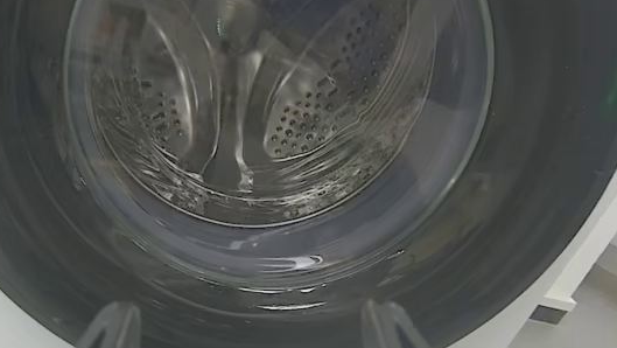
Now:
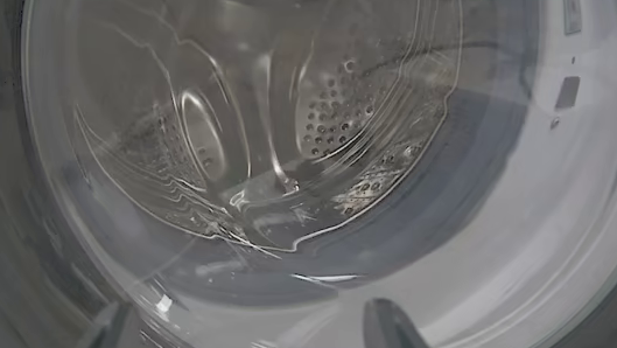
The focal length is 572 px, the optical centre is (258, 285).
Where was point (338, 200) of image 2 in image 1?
[296, 206]
